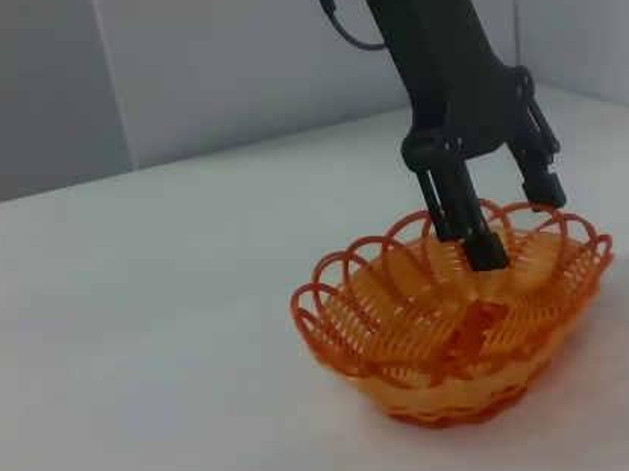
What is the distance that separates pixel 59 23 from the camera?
1.12 meters

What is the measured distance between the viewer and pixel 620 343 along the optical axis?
16.67 inches

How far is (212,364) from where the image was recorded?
46.5 centimetres

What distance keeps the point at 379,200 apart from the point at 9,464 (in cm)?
33.4

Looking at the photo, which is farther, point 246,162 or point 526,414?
point 246,162

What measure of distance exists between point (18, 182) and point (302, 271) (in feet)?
2.44

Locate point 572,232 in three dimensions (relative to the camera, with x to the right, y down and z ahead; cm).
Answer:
(15.3, -0.2, 54.6)

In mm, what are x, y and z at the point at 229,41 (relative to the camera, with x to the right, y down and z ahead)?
(-78, -178, 845)

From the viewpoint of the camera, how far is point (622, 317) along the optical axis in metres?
0.45

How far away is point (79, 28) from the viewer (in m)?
1.13

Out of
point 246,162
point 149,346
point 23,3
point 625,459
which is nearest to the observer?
point 625,459

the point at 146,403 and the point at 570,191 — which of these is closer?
the point at 146,403

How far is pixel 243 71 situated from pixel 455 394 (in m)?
0.55

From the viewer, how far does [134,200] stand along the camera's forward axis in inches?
29.60

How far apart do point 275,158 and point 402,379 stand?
48.0 centimetres

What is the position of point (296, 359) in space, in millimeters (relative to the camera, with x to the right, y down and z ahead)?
(-9, 62, 457)

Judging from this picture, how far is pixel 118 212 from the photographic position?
727 mm

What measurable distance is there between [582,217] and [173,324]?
0.26 m

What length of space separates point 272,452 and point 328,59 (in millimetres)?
559

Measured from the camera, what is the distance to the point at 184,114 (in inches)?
33.56

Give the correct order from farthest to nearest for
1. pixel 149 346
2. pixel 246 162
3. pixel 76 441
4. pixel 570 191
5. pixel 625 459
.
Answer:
1. pixel 246 162
2. pixel 570 191
3. pixel 149 346
4. pixel 76 441
5. pixel 625 459

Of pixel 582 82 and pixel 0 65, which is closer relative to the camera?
pixel 582 82

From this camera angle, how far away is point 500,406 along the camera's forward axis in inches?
15.19
